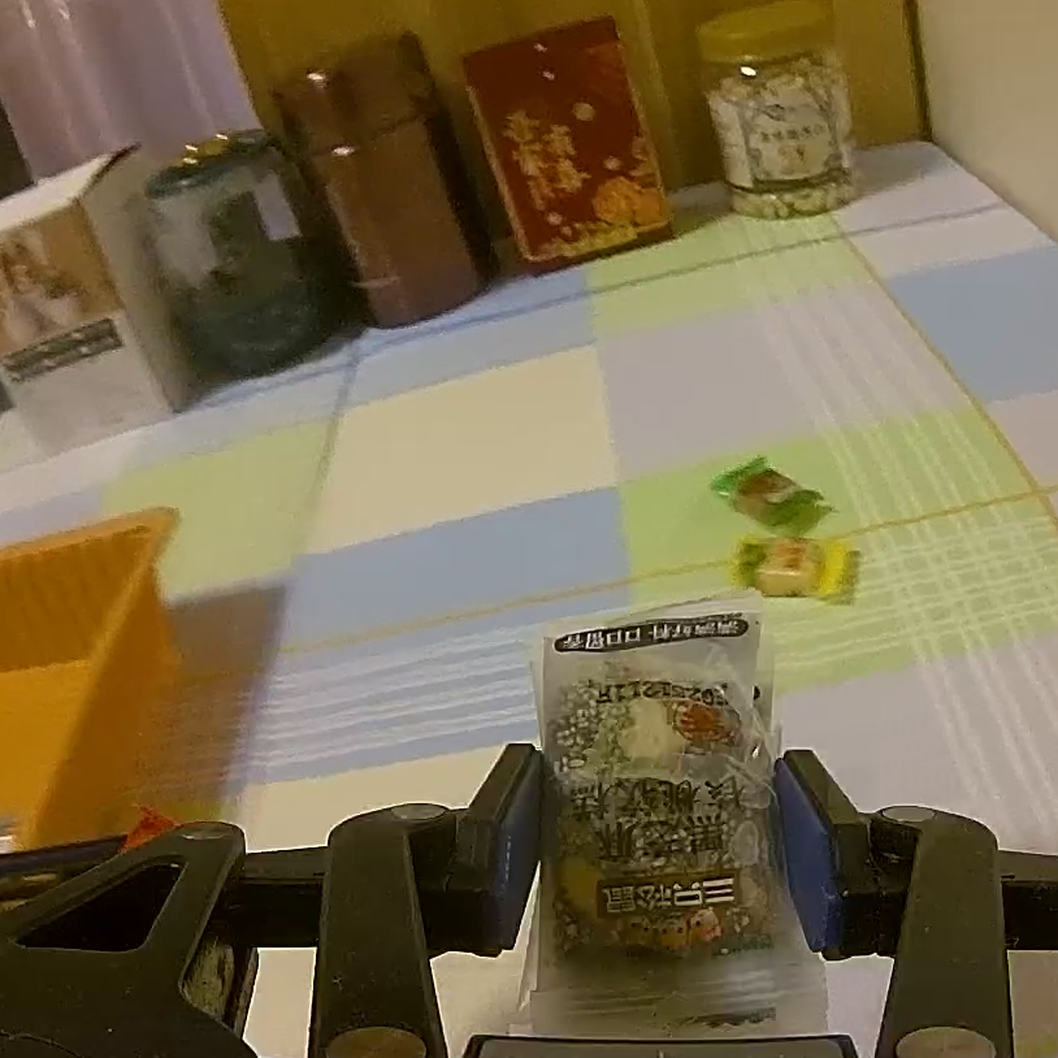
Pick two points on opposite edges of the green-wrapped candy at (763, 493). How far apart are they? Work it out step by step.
Physical size ~ 4.5 cm
Edge pixels: (727, 470), (815, 526)
Apparent size = sqrt((815 - 727)**2 + (526 - 470)**2) = 104 px
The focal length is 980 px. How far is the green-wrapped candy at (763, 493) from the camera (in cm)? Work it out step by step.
Distance from the camera = focal length * physical size / apparent size = 980 * 4.5 / 104 = 42.4 cm
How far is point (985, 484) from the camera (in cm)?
40.2
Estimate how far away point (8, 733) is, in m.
0.420
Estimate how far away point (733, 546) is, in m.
0.410
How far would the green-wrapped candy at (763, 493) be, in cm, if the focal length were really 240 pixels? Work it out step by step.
Distance from the camera = focal length * physical size / apparent size = 240 * 4.5 / 104 = 10.4 cm
